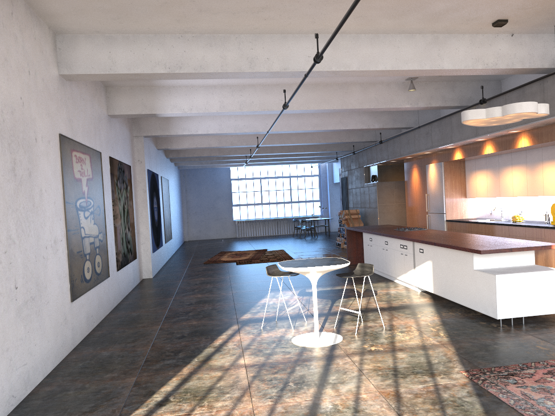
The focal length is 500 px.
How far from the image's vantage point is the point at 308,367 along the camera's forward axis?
16.7 ft

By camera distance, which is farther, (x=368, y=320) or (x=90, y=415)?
(x=368, y=320)

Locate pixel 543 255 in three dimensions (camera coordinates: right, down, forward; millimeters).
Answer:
(4530, 812, 8374)

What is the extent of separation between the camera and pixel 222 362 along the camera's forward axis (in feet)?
17.8

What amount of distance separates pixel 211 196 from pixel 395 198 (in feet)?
39.8

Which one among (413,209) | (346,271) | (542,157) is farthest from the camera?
(413,209)

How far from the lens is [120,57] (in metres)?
6.65

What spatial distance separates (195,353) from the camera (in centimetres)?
586

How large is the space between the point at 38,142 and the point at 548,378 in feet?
18.5

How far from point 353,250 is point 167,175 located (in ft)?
27.3

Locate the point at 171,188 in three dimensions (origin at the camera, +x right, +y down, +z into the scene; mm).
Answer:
(-4049, -758, 19523)

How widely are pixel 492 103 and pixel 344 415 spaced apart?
689 cm

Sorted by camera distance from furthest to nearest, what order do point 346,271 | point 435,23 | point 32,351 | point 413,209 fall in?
point 413,209, point 346,271, point 435,23, point 32,351

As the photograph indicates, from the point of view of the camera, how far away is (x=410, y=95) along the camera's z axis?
33.3 feet

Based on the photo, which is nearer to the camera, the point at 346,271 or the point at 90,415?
the point at 90,415

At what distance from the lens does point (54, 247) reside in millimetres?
5949

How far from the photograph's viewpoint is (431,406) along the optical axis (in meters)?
3.95

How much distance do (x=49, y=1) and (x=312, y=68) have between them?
2.96m

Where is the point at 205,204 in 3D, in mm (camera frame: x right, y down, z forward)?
(-3623, -194, 25509)

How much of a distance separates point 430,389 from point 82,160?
18.5 feet

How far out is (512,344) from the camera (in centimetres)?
539

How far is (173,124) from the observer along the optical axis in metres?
12.4

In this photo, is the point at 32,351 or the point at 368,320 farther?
the point at 368,320
